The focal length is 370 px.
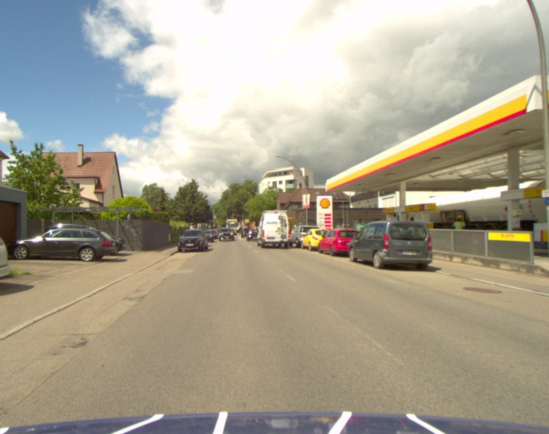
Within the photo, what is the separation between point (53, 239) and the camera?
15.5 m

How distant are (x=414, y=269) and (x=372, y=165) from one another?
11.8m

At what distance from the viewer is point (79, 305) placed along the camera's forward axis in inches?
305

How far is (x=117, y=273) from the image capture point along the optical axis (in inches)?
504

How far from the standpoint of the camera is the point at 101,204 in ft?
123

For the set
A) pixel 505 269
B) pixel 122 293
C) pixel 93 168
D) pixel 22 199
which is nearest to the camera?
pixel 122 293

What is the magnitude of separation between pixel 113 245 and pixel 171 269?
10.4ft

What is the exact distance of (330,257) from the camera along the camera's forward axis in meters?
20.4

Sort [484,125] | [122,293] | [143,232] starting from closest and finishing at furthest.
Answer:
[122,293] → [484,125] → [143,232]

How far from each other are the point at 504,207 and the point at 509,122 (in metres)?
9.79

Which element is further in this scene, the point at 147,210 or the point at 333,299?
the point at 147,210

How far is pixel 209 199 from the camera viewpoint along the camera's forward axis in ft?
182

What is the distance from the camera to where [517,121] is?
13446 mm

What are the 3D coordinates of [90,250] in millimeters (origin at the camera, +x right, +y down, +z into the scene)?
(-7979, 1425, 14588)

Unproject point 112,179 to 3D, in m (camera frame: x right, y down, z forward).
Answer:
(-19.12, -4.37, 40.26)

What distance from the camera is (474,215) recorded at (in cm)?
2457

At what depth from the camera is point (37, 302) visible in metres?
7.57

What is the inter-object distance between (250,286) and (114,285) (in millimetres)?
4178

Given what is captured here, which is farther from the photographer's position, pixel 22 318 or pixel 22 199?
pixel 22 199

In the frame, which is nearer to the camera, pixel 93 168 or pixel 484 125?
pixel 484 125

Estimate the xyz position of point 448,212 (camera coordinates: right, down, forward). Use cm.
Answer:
(1144, -24, 2688)

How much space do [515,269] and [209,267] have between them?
10629 mm

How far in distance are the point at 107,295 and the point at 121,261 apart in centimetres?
802
